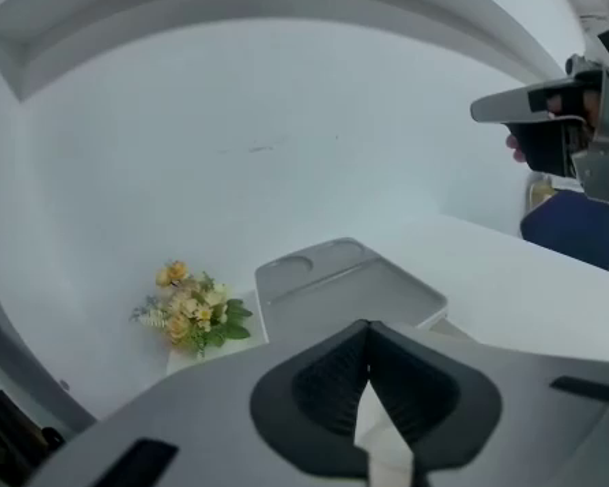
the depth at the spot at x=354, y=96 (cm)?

41 cm

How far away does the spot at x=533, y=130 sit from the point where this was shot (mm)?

97 mm

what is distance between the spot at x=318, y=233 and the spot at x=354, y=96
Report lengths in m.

0.35 m

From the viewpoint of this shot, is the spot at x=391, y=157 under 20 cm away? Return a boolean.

false

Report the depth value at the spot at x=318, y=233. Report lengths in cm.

51 cm

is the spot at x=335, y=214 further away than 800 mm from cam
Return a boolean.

false

